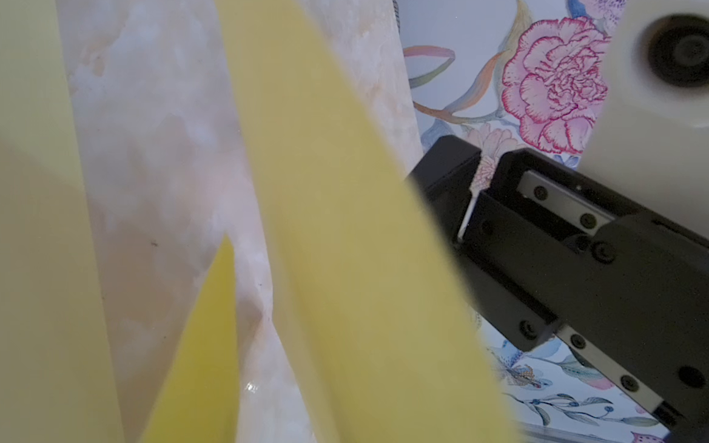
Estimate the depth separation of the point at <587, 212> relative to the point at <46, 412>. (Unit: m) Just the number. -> 0.041
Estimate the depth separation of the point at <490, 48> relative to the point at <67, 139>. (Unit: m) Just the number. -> 0.390
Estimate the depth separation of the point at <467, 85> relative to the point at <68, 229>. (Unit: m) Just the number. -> 0.422
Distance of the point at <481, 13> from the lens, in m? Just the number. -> 0.496
